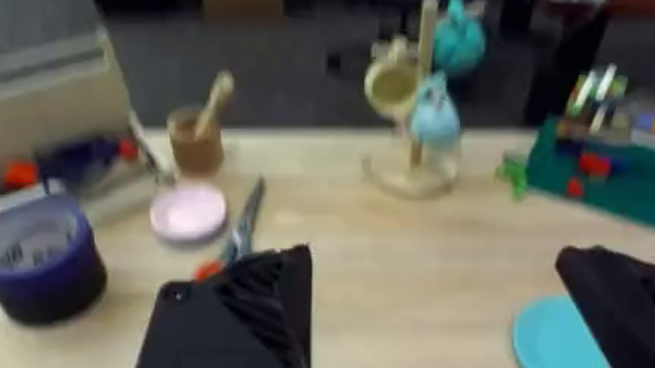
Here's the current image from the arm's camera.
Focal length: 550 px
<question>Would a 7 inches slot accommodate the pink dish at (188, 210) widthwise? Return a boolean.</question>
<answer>True</answer>
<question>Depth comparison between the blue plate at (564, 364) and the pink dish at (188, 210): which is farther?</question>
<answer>The pink dish</answer>
